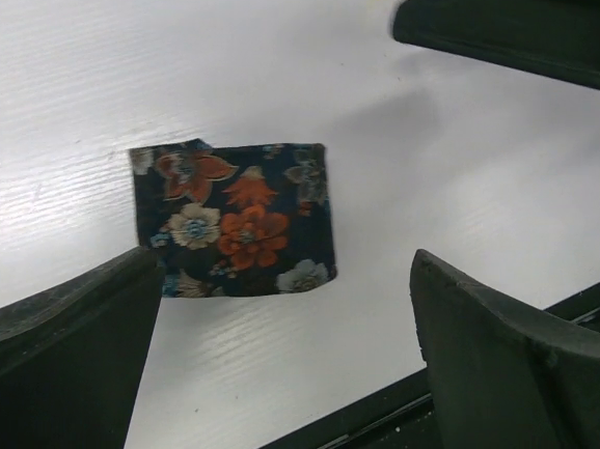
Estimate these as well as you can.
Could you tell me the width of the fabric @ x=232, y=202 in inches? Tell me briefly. Around 3.6 in, I'd say.
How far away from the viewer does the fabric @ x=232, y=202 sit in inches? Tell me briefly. That's 7.9 in.
